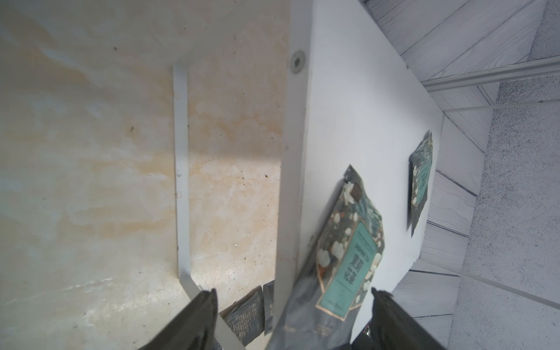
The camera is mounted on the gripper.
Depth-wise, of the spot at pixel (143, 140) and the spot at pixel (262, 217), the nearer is the spot at pixel (143, 140).
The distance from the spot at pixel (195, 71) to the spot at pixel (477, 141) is 80.9 cm.
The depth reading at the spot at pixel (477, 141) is 61.5 cm.
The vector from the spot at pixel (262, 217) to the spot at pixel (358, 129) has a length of 19.9 cm.
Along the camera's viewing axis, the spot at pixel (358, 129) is 10.5 cm out.
